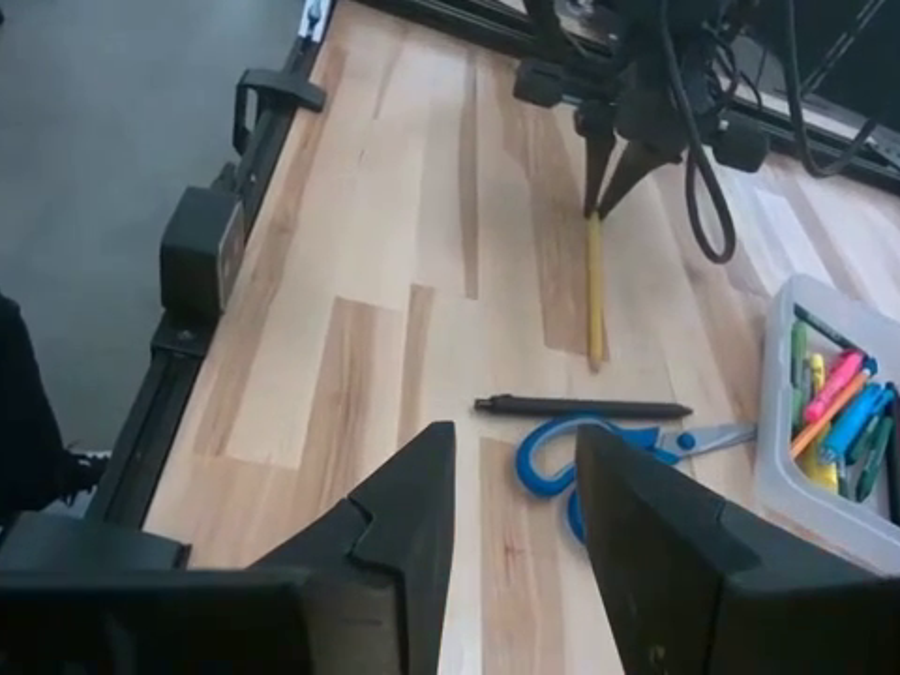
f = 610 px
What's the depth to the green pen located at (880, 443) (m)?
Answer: Seen from the camera, the green pen located at (880, 443) lies at a depth of 0.403m.
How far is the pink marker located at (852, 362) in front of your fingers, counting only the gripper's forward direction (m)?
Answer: The pink marker located at (852, 362) lies ahead of the gripper tips, along the gripper axis, by 0.321m.
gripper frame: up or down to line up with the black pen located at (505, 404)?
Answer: In the gripper's own frame, the vertical direction toward the black pen located at (505, 404) is down.
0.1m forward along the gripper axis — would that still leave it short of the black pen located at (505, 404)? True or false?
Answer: True
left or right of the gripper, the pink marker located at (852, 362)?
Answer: For alignment with the pink marker located at (852, 362), the direction of travel is right.
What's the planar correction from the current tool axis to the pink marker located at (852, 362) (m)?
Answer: To line the gripper up with the pink marker located at (852, 362) in its own frame, it should move 0.282m to the right and 0.118m down.
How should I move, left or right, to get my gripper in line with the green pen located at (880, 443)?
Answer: Measured against the claw, the green pen located at (880, 443) lies right.
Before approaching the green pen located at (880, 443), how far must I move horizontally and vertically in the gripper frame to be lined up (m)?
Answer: The in-plane displacement from the gripper axis to the green pen located at (880, 443) amounts to 0.271m to the right and 0.150m down.
